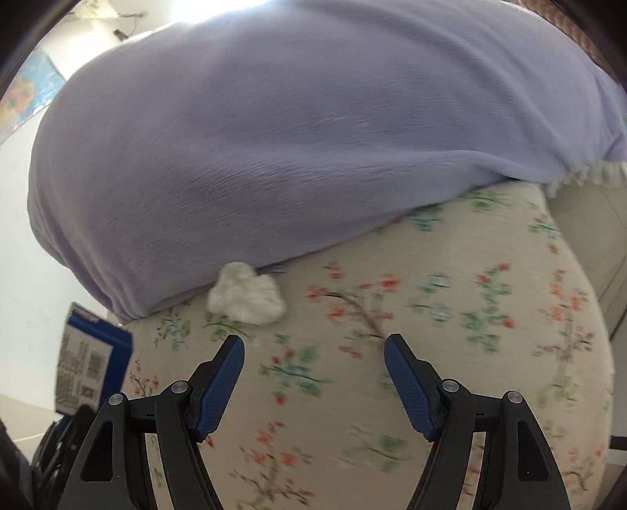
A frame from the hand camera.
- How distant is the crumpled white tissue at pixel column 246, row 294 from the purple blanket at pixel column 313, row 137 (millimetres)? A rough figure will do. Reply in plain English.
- Taking depth into account, the purple blanket at pixel column 313, row 137 and the crumpled white tissue at pixel column 246, row 294 are 88 mm apart.
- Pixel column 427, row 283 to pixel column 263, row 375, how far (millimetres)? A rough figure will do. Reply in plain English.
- distance from pixel column 427, row 283 to pixel column 263, row 375 is roughly 105 mm
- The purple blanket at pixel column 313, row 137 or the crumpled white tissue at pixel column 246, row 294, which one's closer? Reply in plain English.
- Comparing the crumpled white tissue at pixel column 246, row 294 and the purple blanket at pixel column 313, row 137, the smaller distance from the camera belongs to the purple blanket.
